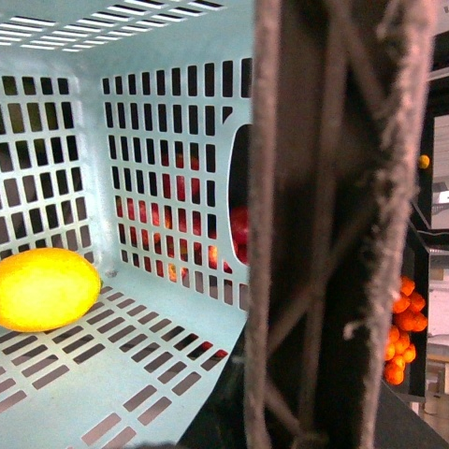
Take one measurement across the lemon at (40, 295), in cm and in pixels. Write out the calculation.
Actual size ~ 6.0 cm
Edge pixels: (28, 251), (50, 329)
Size in pixels = sqrt((50 - 28)**2 + (329 - 251)**2) = 81 px
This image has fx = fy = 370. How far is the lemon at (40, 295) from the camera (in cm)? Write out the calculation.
Depth = focal length * actual size / size in pixels = 370 * 6.0 / 81 = 27.4 cm
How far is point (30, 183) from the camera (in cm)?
29.1
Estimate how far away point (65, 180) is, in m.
0.31
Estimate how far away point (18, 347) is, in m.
0.27
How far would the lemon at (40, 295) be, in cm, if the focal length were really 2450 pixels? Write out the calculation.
Depth = focal length * actual size / size in pixels = 2450 * 6.0 / 81 = 181.5 cm
